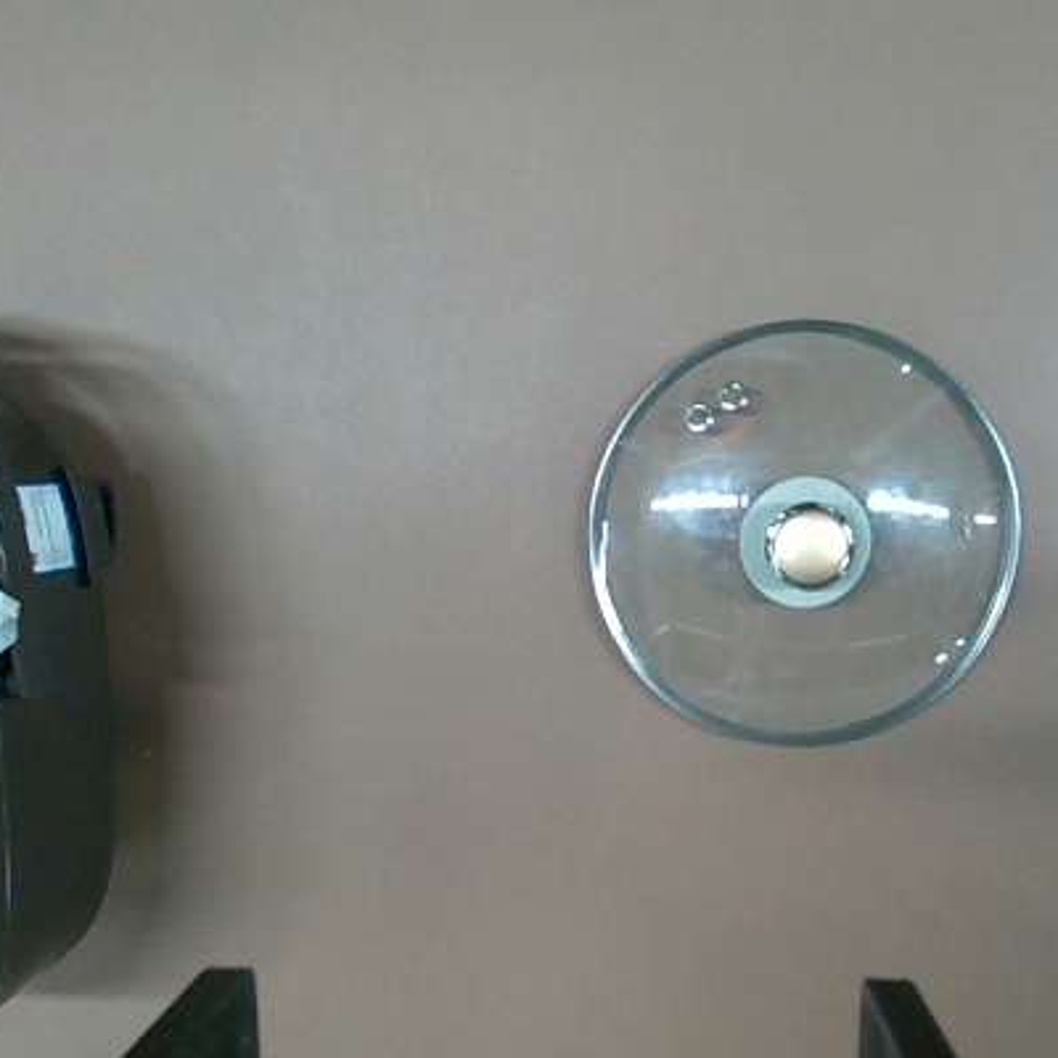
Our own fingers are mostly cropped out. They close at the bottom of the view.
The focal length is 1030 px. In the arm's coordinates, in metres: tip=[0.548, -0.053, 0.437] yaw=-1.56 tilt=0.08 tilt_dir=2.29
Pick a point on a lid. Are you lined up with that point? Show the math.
Lid: at (808, 514)
Going straight down, the gripper lands at: (652, 647)
Gap right in the picture ~ 0.084 m
Gap up in the picture ~ 0.075 m
Picture right, in the arm's axes = (cos(yaw), sin(yaw)) = (cos(-1.56), sin(-1.56)) = (0.011, -1.000)
Picture up, in the arm's axes = (-sin(yaw), cos(yaw)) = (1.000, 0.011)
Move = gap right * picture right + gap up * picture up = 0.084 * (0.011, -1.000) + 0.075 * (1.000, 0.011) = (0.076, -0.083) m
Target = tip + move = (0.548, -0.053) + (0.076, -0.083) = (0.624, -0.136) m
Length of the move = sqrt(0.076**2 + (-0.083)**2) = 0.113 m
Lined up (within 0.02 m)? 0.113 >= 0.02, so no
